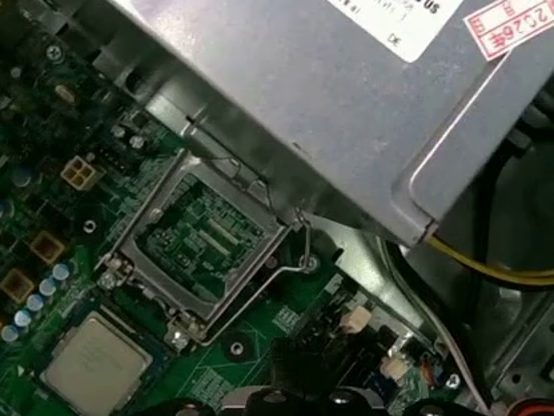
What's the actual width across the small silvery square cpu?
33 millimeters
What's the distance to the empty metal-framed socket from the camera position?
209 millimeters
